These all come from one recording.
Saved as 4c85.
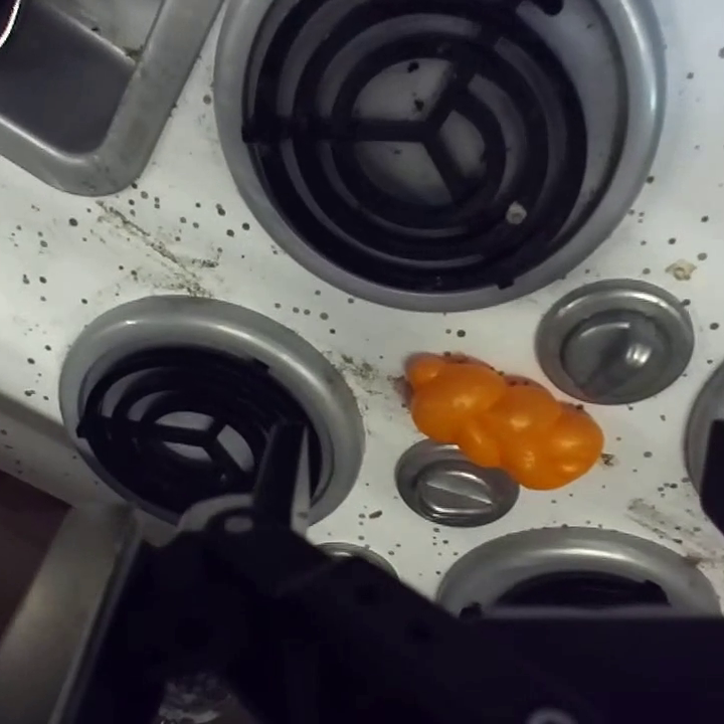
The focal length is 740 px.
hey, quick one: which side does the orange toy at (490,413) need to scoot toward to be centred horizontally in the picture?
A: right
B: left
B
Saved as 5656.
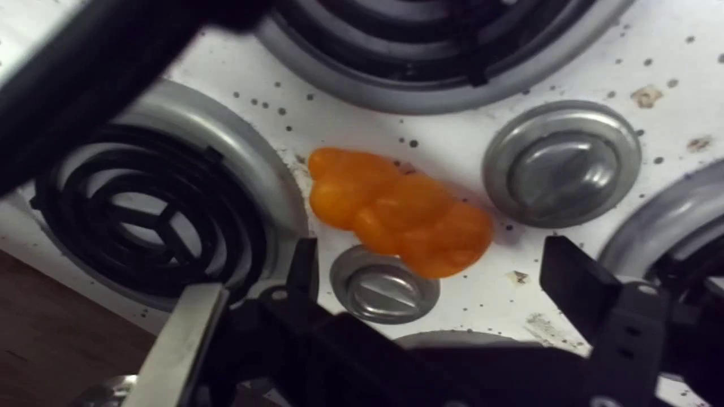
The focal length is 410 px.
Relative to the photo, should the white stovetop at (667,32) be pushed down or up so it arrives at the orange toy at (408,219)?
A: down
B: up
A
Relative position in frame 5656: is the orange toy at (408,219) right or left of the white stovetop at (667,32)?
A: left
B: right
A
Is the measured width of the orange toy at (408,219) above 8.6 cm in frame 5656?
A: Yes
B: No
B
